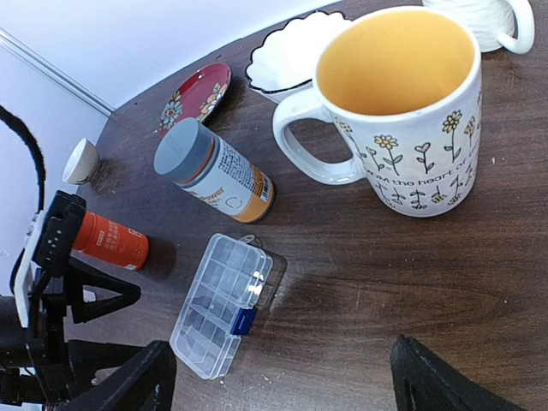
### So how far is point 373,284 from point 210,396 in centimetres?
18.4

### I want the one farther from the camera, point 98,328 or point 113,80.
point 113,80

### Looking at this photo, what's the depth of point 451,362 in centimetres?
14.8

### Tell me whether point 373,284 is closer to the camera than point 129,91.
Yes

